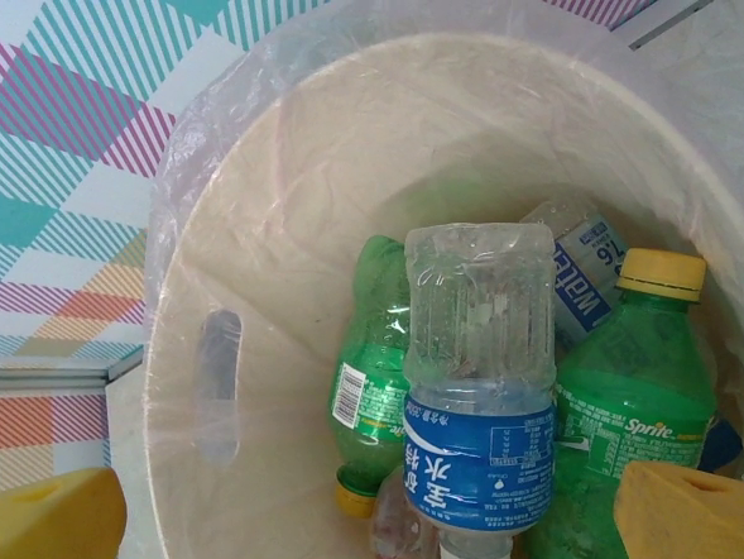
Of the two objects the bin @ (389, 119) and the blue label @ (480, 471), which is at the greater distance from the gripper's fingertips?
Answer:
The bin.
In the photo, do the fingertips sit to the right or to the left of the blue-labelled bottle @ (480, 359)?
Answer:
Left.
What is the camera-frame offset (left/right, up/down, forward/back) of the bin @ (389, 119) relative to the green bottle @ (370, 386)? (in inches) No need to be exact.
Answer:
Right by 0 inches; up by 5 inches; back by 1 inch.
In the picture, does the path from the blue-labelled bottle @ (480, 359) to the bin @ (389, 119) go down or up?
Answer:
Up.
